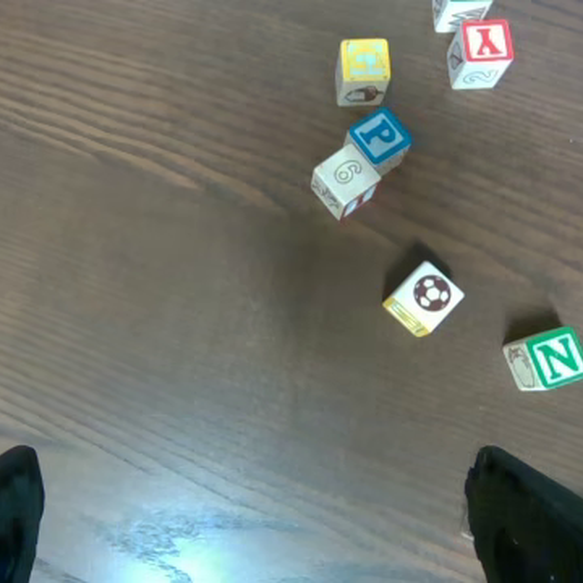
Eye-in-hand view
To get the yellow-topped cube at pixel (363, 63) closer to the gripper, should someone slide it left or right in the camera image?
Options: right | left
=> left
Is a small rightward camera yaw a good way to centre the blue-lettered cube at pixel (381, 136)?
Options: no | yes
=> yes
